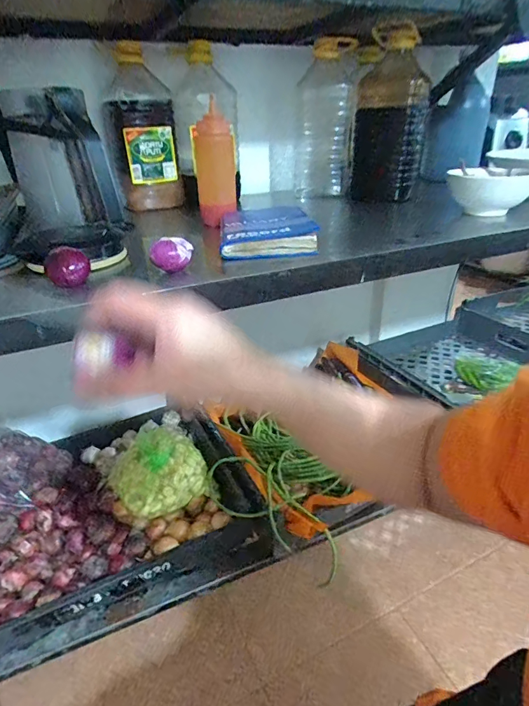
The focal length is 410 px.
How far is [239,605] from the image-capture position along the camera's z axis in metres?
1.114

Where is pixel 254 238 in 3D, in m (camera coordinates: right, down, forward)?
(-0.014, -0.158, 0.568)

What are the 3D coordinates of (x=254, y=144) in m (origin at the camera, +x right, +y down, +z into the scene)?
(-0.030, -0.599, 1.183)

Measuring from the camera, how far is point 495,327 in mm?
1589

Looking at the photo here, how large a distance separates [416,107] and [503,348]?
3.153 feet

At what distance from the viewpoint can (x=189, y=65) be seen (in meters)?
0.959

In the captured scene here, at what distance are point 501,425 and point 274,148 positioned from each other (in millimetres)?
1103

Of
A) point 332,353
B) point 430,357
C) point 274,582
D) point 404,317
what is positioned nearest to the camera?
point 274,582

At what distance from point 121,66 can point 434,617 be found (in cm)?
152.4

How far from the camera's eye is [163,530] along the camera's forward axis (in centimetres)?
83.6

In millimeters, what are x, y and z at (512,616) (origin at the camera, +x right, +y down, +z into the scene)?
(648, 690, 1080)

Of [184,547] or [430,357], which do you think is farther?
[430,357]

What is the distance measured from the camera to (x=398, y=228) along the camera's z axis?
3.191 feet

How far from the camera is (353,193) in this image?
1102 millimetres

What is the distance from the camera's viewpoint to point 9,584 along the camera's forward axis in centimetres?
73.1

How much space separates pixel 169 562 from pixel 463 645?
0.788 metres

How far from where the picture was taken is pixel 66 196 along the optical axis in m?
0.670

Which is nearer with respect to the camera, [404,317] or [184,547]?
[184,547]

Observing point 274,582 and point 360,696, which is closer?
point 360,696

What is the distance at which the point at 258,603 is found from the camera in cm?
111.2

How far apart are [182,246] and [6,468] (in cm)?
70.1

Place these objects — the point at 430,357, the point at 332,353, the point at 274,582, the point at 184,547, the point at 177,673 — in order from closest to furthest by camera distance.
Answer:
the point at 184,547, the point at 177,673, the point at 274,582, the point at 332,353, the point at 430,357

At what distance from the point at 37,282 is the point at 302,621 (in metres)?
1.034
